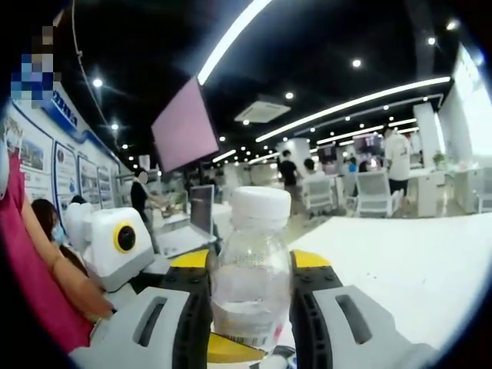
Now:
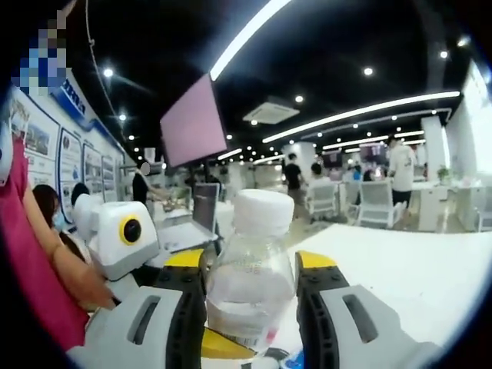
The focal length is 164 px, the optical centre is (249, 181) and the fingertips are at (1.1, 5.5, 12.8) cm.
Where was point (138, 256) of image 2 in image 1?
[134, 264]
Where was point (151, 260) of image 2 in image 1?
[148, 266]
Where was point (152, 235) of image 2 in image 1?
[147, 241]
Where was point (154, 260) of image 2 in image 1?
[152, 267]
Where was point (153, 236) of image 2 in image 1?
[147, 242]
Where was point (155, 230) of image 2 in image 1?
[150, 236]
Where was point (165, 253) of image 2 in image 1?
[162, 258]
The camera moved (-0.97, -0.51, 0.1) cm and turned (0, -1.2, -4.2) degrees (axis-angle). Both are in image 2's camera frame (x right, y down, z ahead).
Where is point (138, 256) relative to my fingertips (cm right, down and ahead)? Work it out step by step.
Match in image 1: (134, 264)
Lens distortion: too large to triangulate
Depth by eye ~ 11.4 cm
Right of the camera ~ -10.3 cm
Down from the camera ~ 7.0 cm
From the fingertips = (right, down, depth) - fingertips = (-10.3, 7.0, 11.4) - (1.1, 5.5, 12.8) = (-11.4, 1.5, -1.4) cm
Would closing now pinch that exact spot? no
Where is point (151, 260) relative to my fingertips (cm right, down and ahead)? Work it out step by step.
Match in image 1: (148, 266)
Lens distortion: too large to triangulate
Depth by eye ~ 13.3 cm
Right of the camera ~ -10.2 cm
Down from the camera ~ 8.2 cm
From the fingertips = (right, down, depth) - fingertips = (-10.2, 8.2, 13.3) - (1.1, 5.5, 12.8) = (-11.3, 2.7, 0.5) cm
Would closing now pinch that exact spot? no
